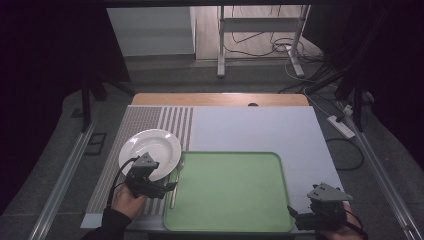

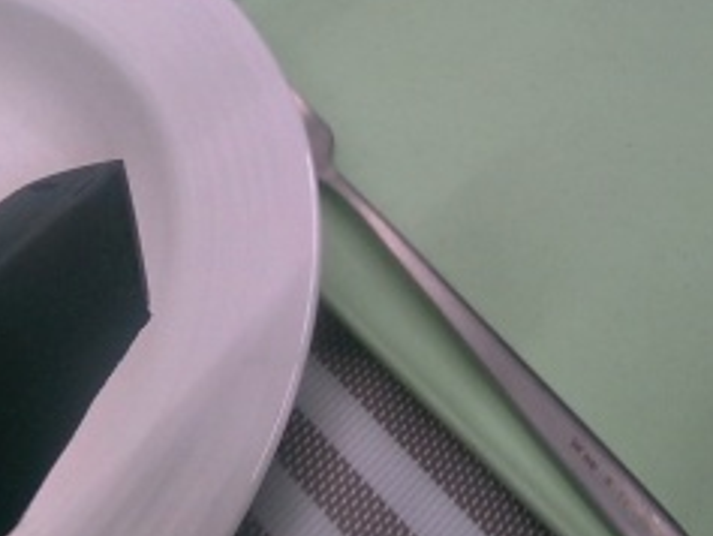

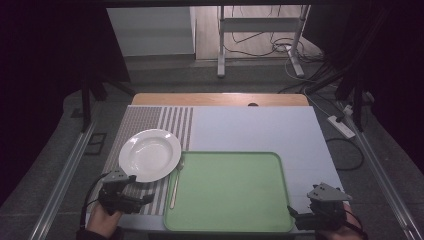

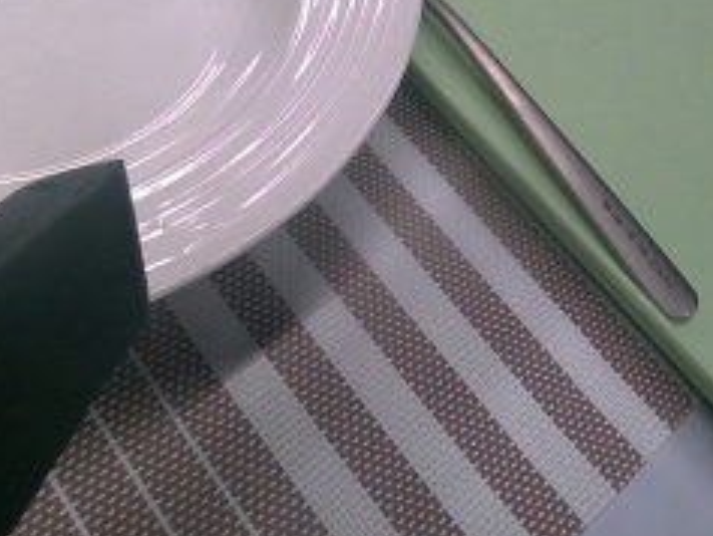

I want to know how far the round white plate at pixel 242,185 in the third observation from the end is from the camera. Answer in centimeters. ~15 centimetres
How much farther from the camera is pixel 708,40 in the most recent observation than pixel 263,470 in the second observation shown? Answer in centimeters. 10 centimetres
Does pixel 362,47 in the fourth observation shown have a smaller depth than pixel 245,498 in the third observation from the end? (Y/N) N
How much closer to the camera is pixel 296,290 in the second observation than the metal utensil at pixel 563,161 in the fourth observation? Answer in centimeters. 5 centimetres
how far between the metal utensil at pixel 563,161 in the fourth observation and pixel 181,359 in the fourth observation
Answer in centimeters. ~11 centimetres
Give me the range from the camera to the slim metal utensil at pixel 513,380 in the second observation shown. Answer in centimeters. ~16 centimetres
